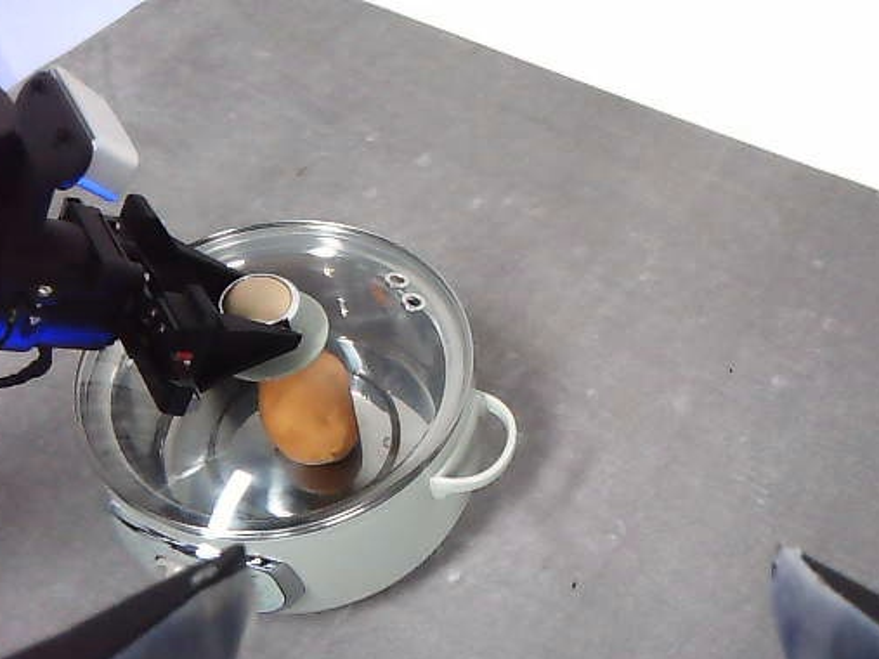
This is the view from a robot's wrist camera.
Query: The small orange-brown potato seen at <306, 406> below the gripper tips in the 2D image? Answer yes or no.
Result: no
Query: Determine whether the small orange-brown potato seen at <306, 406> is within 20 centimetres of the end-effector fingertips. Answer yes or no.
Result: no
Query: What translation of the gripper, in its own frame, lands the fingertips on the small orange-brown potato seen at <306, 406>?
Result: left: 13.4 centimetres, then down: 10.6 centimetres, then forward: 35.7 centimetres
